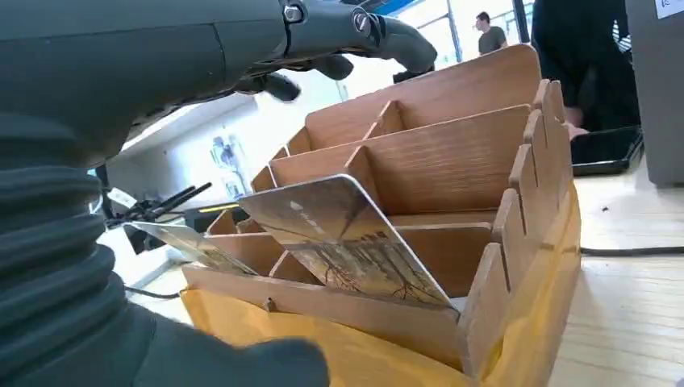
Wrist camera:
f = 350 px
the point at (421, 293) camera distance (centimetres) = 10
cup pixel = No cup in this image
